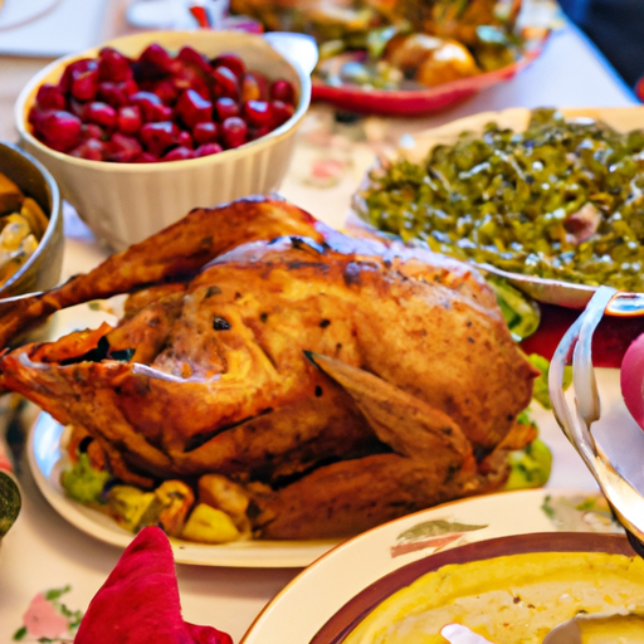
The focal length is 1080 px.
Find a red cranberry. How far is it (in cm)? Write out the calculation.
Pixel: (62, 130)
Edge pixels: (47, 116), (77, 144)
Span in the image = sqrt((77 - 47)^2 + (144 - 116)^2) = 41 px
Actual span ≈ 3.2 cm
Distance = focal length * actual span / span in the image = 1080 * 3.2 / 41 = 84.3 cm
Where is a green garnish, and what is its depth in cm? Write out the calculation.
Pixel: (84, 481)
Edge pixels: (72, 467), (102, 502)
Span in the image = sqrt((102 - 72)^2 + (502 - 467)^2) = 46 px
Actual span ≈ 3.0 cm
Distance = focal length * actual span / span in the image = 1080 * 3.0 / 46 = 70.4 cm
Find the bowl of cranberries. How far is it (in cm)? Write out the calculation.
Pixel: (164, 126)
Edge pixels: (25, 149), (310, 98)
Span in the image = sqrt((310 - 25)^2 + (149 - 98)^2) = 290 px
Actual span ≈ 23.0 cm
Distance = focal length * actual span / span in the image = 1080 * 23.0 / 290 = 85.7 cm
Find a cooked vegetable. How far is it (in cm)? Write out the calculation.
Pixel: (209, 526)
Edge pixels: (186, 522), (238, 531)
Span in the image = sqrt((238 - 186)^2 + (531 - 522)^2) = 53 px
Actual span ≈ 3.2 cm
Distance = focal length * actual span / span in the image = 1080 * 3.2 / 53 = 65.2 cm
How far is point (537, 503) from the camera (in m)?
0.655
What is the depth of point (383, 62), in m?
1.145
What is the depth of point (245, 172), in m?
0.852
